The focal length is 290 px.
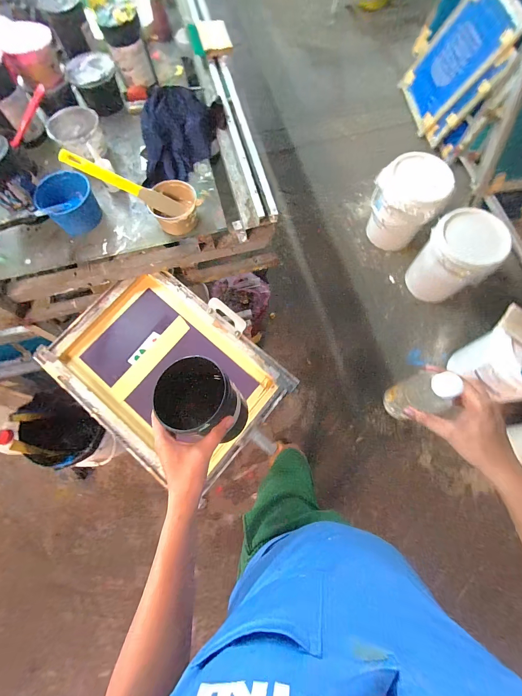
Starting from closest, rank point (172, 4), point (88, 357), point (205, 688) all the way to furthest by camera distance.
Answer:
point (205, 688), point (88, 357), point (172, 4)

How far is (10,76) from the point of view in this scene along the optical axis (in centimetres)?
73.5

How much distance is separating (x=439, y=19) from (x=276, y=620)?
2934 millimetres

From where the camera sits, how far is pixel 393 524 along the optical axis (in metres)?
1.21

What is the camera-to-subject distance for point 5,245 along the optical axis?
702 mm

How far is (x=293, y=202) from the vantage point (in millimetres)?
1711

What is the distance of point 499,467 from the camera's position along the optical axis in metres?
0.36

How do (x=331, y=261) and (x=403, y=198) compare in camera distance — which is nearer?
(x=403, y=198)

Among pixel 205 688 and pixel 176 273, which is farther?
pixel 176 273

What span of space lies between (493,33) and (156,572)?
8.463ft

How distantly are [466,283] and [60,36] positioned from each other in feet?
5.39

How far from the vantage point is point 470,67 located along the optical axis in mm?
1639

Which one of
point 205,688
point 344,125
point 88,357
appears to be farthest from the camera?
point 344,125

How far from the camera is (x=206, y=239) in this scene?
745 millimetres

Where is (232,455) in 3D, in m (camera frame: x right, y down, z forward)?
(-0.068, 0.259, 0.705)

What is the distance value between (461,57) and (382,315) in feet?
5.02

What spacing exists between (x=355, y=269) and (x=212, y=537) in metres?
1.48

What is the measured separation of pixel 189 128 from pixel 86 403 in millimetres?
784

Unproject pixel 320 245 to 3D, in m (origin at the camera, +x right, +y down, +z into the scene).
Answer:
(0.338, -0.586, 1.665)

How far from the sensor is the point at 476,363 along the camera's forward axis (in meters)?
1.22

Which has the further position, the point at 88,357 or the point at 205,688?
the point at 88,357

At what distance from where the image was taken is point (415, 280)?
58.33 inches

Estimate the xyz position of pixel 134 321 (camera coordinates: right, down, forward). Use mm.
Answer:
(-345, -73, 796)
